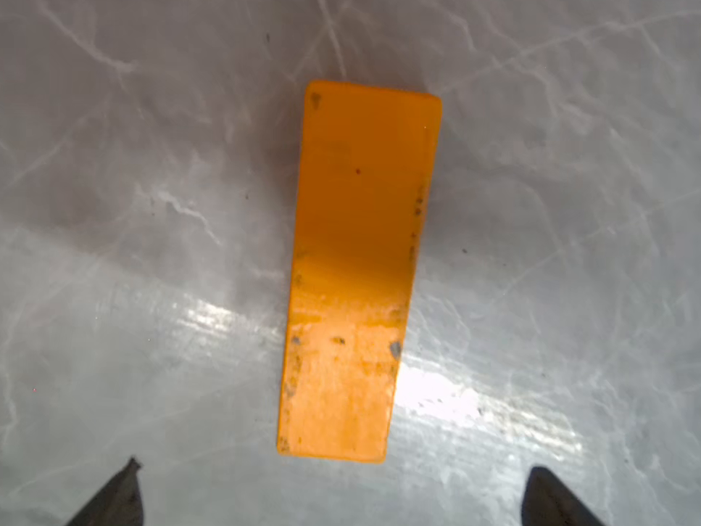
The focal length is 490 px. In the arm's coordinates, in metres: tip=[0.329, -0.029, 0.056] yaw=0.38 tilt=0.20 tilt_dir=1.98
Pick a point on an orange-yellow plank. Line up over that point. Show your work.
Orange-yellow plank: at (367, 129)
Where the gripper would land: (336, 409)
Error right in the image ≈ 0.007 m
Error up in the image ≈ 0.064 m
Image right, in the arm's axes = (cos(yaw), sin(yaw)) = (cos(0.38), sin(0.38)) = (0.929, 0.371)
Image up, in the arm's axes = (-sin(yaw), cos(yaw)) = (-0.371, 0.929)
Move = error right × image right + error up × image up = 0.007 × (0.929, 0.371) + 0.064 × (-0.371, 0.929) = (-0.017, 0.062) m
New position = tip + move = (0.329, -0.029) + (-0.017, 0.062) = (0.312, 0.033) m
Distance to move = √((-0.017)² + 0.062²) = 0.064 m
Lined up already (within 0.02 m)? 0.064 ≥ 0.02, so no
